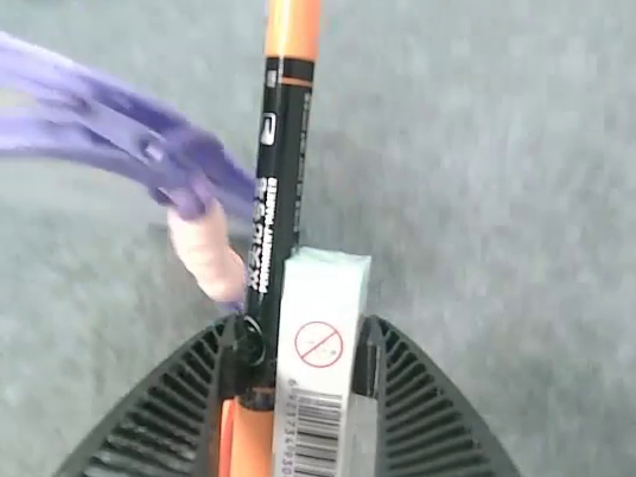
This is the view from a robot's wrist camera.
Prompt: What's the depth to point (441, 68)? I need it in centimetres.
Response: About 37.9 centimeters from the camera.

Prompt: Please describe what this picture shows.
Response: Dark ridged gripper fingers are at the bottom of the view, around a white rectangular item with a barcode and a black and orange marker, with a blurred purple object to the left and a grey surface behind.

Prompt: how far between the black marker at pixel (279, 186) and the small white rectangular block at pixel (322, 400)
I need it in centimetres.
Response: Around 5.1 centimeters, point to point.

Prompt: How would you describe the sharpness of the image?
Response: Somewhat blurry, especially the background.

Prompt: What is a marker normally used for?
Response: Writing or drawing.

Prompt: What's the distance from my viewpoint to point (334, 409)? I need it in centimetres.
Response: Looks like 12.2 centimeters.

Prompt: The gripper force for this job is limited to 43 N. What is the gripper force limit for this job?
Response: The gripper force limit is 43 N.

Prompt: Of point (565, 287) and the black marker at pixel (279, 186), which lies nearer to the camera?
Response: The black marker at pixel (279, 186), by the look of it.

